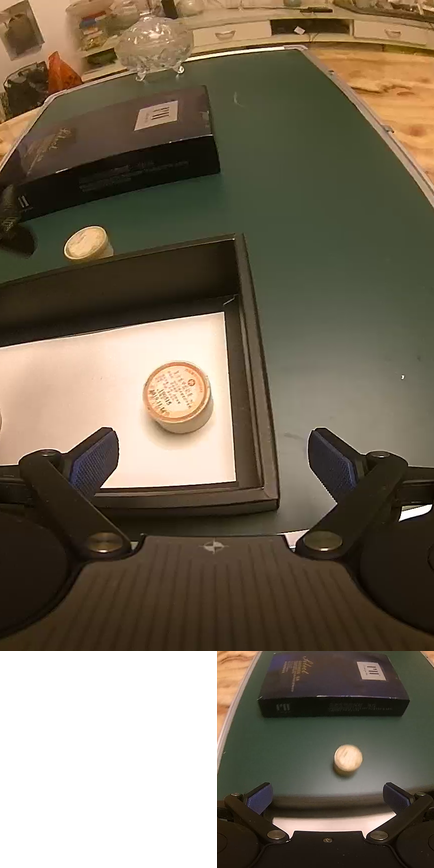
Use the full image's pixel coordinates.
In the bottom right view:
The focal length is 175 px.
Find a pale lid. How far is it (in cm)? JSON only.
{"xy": [348, 761], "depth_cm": 25.5}
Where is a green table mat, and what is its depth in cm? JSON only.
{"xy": [300, 741], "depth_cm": 29.9}
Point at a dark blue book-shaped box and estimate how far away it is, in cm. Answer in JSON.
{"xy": [335, 685], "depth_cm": 30.6}
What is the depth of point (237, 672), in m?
0.437
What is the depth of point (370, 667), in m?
0.345
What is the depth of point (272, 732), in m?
0.308
